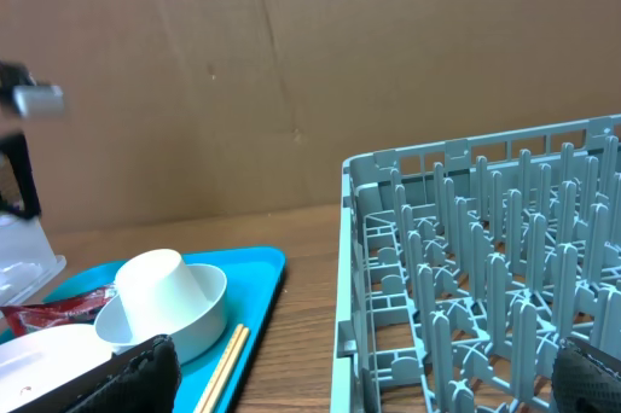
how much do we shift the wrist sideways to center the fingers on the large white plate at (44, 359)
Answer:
left by 308 mm
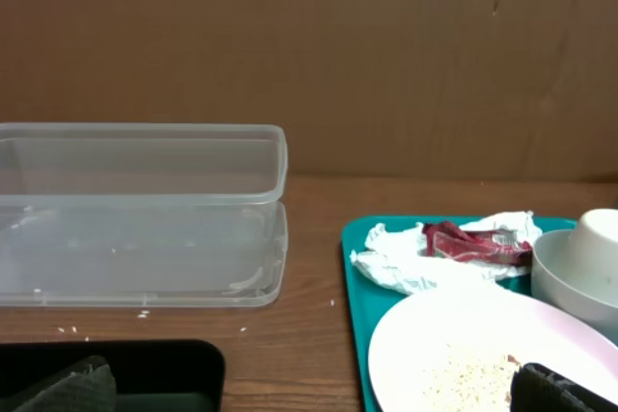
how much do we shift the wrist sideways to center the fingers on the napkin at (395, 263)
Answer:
right by 72 mm
